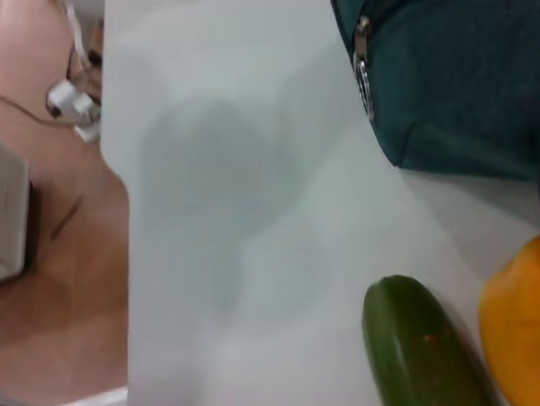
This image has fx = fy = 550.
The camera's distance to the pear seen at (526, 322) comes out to 0.212 metres.
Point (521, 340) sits 0.216 metres from the camera.
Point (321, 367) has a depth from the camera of 0.290 metres.
